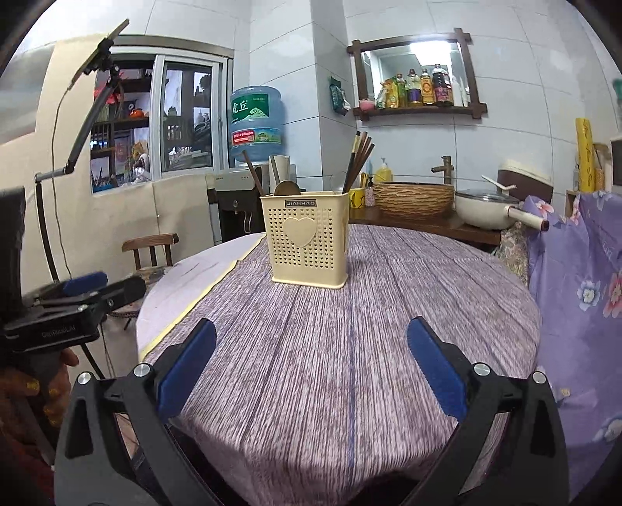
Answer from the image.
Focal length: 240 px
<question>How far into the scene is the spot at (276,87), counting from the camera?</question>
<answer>1066 millimetres</answer>
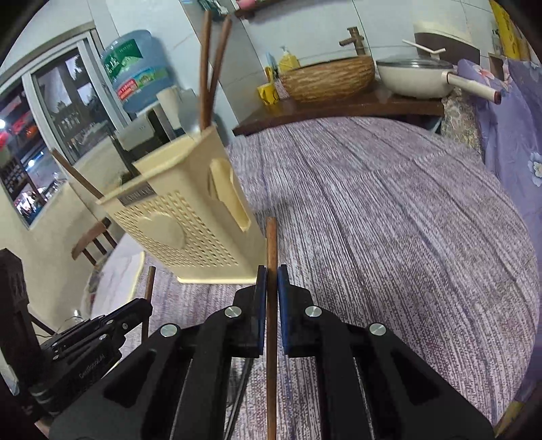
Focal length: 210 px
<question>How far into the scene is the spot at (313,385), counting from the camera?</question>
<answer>122 millimetres</answer>
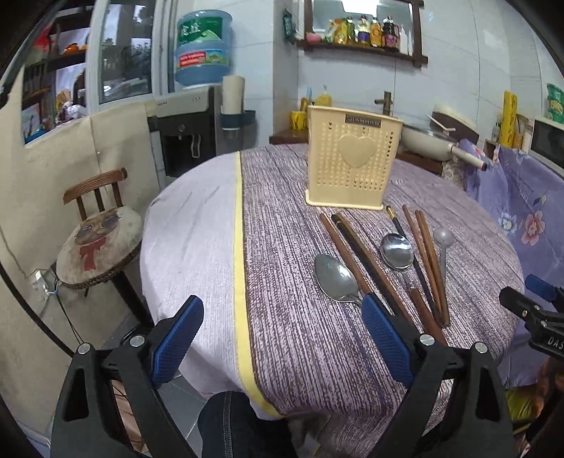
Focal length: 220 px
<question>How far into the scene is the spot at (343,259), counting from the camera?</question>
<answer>232 millimetres</answer>
